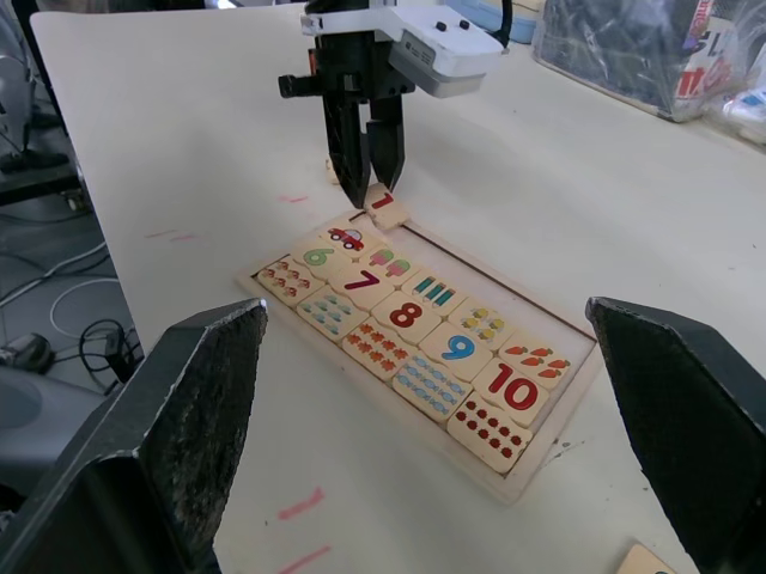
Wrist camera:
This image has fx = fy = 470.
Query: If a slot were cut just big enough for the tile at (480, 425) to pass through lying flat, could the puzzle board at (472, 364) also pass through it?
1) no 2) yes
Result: 1
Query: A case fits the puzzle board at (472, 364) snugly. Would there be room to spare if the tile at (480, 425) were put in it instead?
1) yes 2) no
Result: 1
